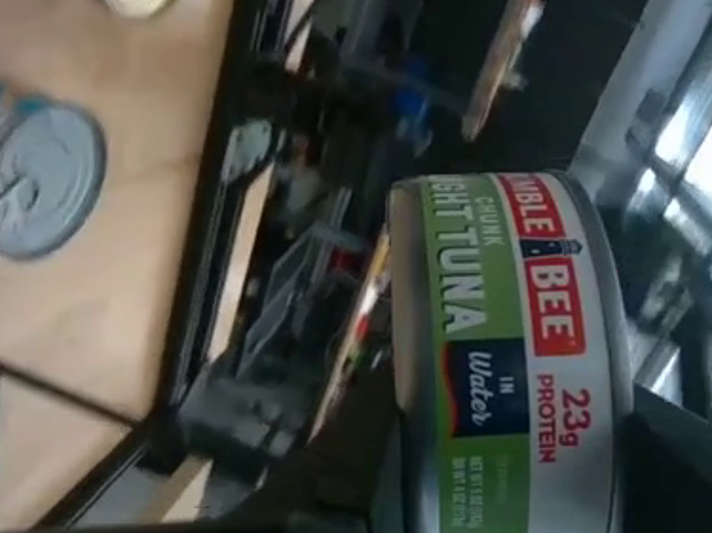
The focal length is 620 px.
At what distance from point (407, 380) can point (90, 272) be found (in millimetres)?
439

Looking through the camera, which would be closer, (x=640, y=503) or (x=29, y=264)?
(x=640, y=503)

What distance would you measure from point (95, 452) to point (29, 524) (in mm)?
82

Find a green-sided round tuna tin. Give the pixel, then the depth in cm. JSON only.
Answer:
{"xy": [505, 387], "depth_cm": 8.4}

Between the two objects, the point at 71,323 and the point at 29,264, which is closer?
the point at 29,264

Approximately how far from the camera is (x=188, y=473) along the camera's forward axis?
0.379 m

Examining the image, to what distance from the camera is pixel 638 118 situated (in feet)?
12.447

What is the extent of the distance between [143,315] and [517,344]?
55.3cm

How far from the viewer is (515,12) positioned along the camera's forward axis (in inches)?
92.05

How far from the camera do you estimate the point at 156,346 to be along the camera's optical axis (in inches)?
25.61

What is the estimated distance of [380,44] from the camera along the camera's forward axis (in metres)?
2.994

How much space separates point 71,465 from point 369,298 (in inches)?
117.27

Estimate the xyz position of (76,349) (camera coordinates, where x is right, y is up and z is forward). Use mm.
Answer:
(-210, -65, 506)

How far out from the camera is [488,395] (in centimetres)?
8.4

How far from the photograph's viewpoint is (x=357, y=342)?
12.019 feet

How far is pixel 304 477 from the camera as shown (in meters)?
0.069

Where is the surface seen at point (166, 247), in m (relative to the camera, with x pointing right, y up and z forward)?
(-0.165, 0.016, 0.581)

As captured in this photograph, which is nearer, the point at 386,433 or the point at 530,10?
the point at 386,433
